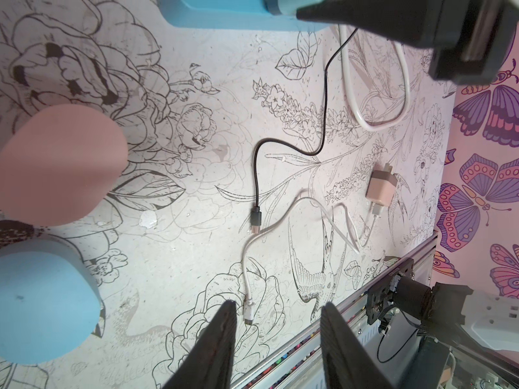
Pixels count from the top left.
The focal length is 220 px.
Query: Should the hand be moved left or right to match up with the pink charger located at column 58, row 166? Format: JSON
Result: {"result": "left"}
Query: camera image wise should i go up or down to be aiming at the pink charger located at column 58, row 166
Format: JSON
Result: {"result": "up"}
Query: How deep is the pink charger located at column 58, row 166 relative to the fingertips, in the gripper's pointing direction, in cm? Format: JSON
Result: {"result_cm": 3.8}
